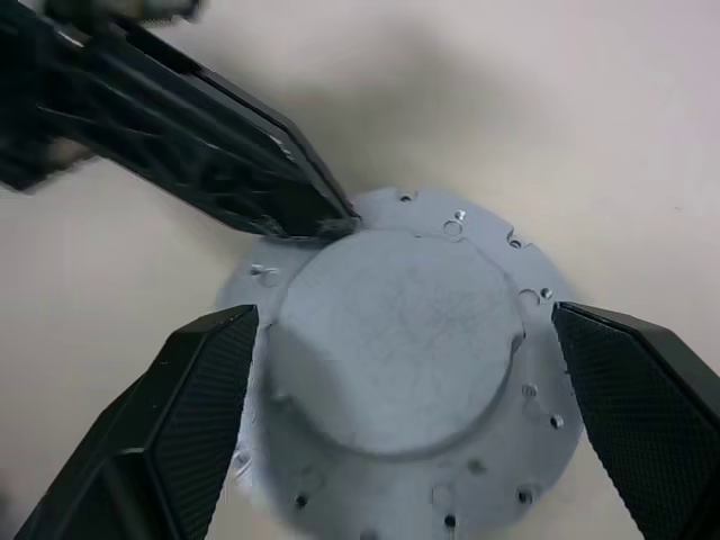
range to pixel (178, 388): 6 centimetres
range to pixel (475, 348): 10 centimetres
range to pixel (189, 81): 10 centimetres
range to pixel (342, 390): 10 centimetres
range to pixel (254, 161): 10 centimetres
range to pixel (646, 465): 7 centimetres
